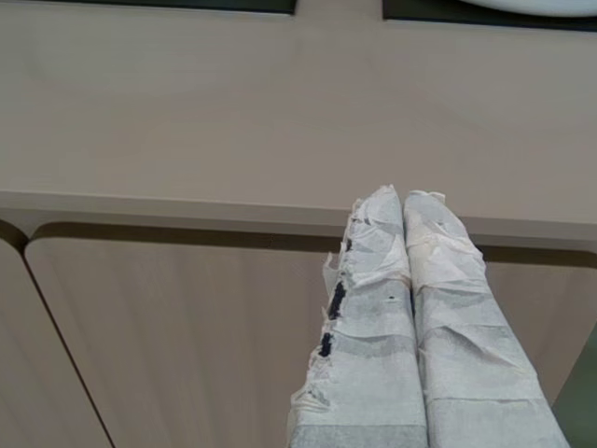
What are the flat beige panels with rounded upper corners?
Cabinet doors
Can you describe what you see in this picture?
My gripper's two fingers, wrapped in worn whitish tape, are in front of a beige countertop with cabinet doors below it.
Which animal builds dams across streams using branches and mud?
A beaver
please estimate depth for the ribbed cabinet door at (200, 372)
50.0 cm
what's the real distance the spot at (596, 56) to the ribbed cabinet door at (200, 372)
43.8 cm
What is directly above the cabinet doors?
A beige countertop
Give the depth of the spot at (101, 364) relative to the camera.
50.6 cm
